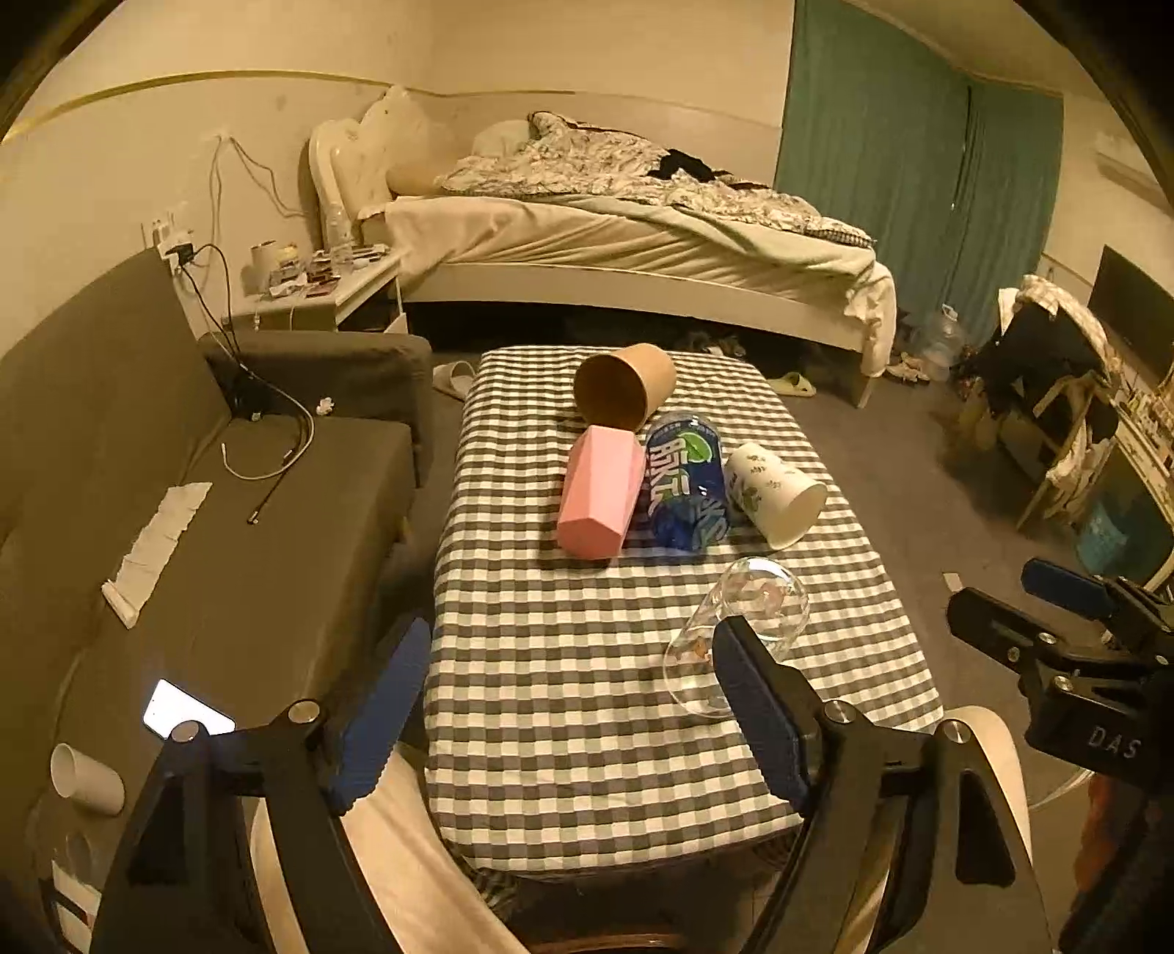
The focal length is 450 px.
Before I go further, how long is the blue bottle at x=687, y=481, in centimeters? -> 11.9 cm.
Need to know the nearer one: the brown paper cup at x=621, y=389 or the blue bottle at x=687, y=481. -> The blue bottle.
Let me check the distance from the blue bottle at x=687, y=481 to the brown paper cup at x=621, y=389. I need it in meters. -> 0.180 m.
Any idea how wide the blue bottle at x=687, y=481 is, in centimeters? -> 6.0 cm.
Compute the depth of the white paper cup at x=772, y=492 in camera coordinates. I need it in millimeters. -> 342 mm.
